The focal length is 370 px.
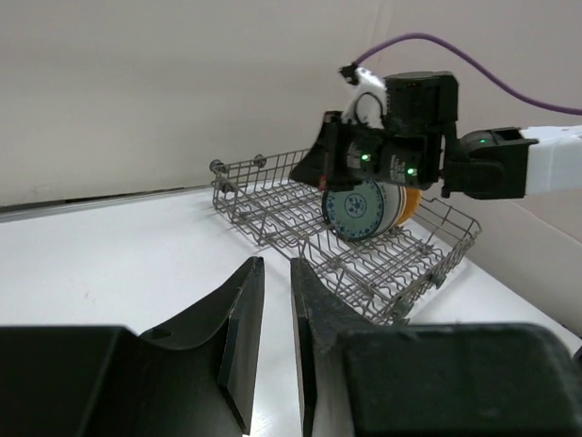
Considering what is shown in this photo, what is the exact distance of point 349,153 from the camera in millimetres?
441

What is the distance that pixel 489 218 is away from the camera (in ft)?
2.77

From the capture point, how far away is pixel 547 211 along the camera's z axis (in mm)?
753

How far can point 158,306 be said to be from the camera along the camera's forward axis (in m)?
0.53

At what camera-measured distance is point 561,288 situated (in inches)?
29.53

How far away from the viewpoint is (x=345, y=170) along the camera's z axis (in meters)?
0.45

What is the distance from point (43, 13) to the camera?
1.787 ft

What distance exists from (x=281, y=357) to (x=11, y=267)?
1.344 feet

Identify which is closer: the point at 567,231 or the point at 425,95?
the point at 425,95

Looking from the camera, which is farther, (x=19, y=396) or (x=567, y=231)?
(x=567, y=231)

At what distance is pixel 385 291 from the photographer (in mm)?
679

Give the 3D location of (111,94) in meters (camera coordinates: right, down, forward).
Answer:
(-0.323, -0.223, 0.659)

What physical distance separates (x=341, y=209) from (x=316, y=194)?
0.445ft

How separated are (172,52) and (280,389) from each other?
1.987 feet

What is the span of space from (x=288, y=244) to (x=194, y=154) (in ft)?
1.00

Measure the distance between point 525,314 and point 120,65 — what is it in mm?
900

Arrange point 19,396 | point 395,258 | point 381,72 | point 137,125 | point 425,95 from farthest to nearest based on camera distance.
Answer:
point 381,72 > point 395,258 > point 137,125 > point 425,95 > point 19,396

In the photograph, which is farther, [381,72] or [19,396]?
[381,72]

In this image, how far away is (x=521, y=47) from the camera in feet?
2.41

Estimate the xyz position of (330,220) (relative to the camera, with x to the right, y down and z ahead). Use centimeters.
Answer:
(8.6, 0.5, 81.8)

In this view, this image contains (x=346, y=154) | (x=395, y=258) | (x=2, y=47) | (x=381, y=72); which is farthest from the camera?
(x=381, y=72)

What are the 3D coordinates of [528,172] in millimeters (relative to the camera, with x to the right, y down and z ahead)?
(221, -43, 341)

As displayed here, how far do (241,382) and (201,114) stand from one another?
2.504 feet
